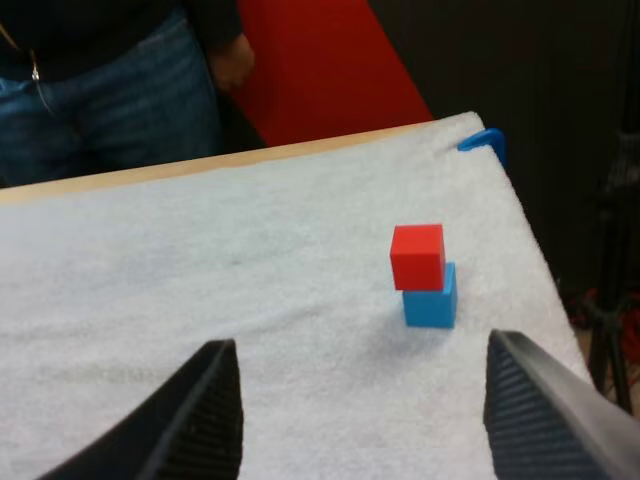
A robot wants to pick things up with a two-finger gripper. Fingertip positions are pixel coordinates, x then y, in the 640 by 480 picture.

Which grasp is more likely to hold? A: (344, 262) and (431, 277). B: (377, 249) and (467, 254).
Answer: B

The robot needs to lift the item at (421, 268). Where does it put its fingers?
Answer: [[380, 291], [459, 246]]

